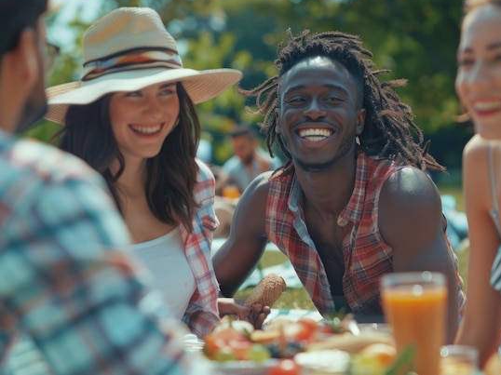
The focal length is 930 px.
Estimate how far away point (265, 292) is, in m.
3.89
